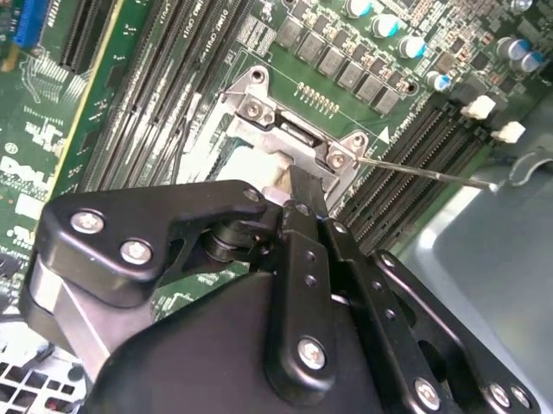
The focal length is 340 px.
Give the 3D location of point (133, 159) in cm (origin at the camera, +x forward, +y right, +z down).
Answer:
(16.4, -6.8, -2.2)

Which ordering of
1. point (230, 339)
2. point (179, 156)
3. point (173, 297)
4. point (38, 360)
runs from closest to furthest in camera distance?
point (230, 339) < point (179, 156) < point (173, 297) < point (38, 360)

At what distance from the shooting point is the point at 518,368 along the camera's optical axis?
124mm

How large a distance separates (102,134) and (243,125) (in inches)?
2.57

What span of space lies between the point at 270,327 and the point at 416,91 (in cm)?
13.4

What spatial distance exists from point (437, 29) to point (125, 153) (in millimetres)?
151

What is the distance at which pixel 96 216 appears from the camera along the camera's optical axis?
0.071 m

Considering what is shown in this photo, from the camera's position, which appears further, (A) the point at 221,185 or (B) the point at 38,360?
(B) the point at 38,360

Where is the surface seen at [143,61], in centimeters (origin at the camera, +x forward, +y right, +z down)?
(14.4, -5.6, -6.1)

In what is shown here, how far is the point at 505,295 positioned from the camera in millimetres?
140

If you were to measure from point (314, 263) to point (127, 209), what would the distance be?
0.158 feet

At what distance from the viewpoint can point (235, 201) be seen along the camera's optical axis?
10.6cm

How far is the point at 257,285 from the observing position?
8.3 cm

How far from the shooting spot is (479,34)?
14.7 cm

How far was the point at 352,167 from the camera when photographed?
0.170 meters

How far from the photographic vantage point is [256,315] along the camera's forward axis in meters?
0.074

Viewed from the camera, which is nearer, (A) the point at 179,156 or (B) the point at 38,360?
(A) the point at 179,156

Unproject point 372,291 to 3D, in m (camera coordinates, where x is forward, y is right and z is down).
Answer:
(0.091, 0.026, 0.023)

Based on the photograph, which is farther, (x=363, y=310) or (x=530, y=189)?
(x=530, y=189)

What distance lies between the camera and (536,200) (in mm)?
148

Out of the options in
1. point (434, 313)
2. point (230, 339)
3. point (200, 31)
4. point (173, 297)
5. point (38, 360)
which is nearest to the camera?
point (230, 339)

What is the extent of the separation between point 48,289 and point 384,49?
0.489 ft

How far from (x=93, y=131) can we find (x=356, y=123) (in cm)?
11.8
